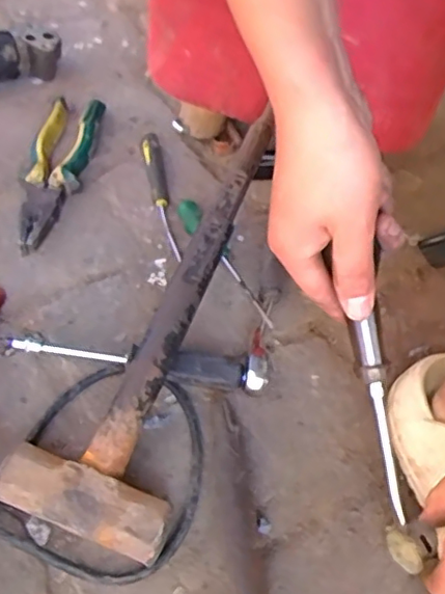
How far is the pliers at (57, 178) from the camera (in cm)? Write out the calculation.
Edges: (105, 105), (19, 229)
Physical size across the line of sight ≈ 13.4 cm
Apparent size = √((105 - 19)² + (229 - 105)²) = 151 px
Focal length ≈ 620 px
Depth = focal length × physical size / apparent size = 620 × 13.4 / 151 = 55.0 cm
